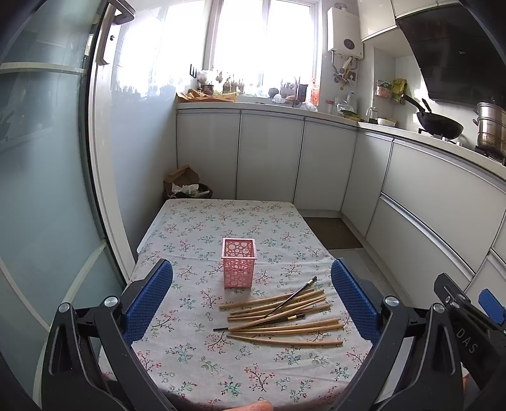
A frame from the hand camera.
<question>What's the depth to the pink basket?</question>
<answer>474 millimeters</answer>
<question>Please estimate the real-world length of the pink basket, taking its longest visible dimension.</question>
<answer>119 millimeters</answer>
<question>Not the length, the width: how wide is the pink basket?</question>
<answer>67 millimeters</answer>
